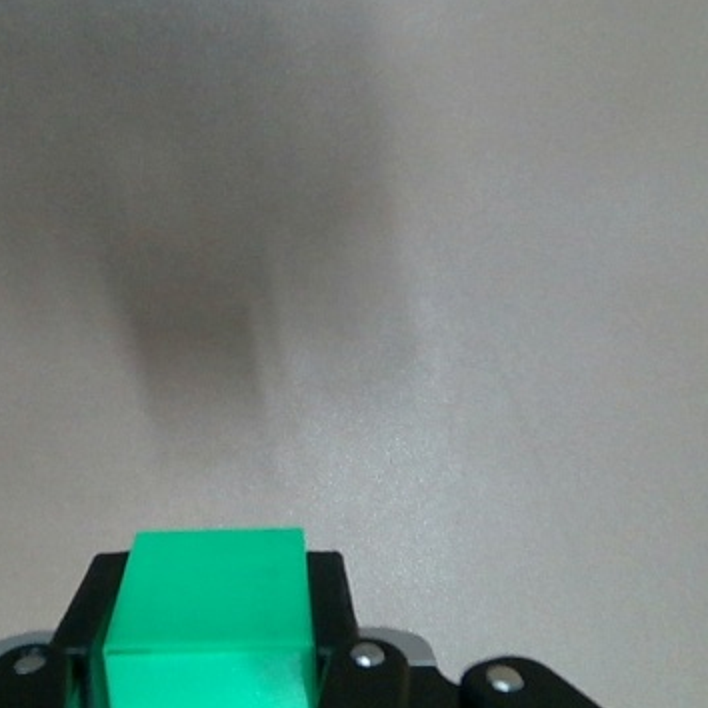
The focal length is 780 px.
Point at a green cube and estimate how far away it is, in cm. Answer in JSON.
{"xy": [209, 649], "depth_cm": 12.3}
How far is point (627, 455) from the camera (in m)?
0.25
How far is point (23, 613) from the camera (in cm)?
26.1
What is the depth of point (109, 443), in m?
0.25
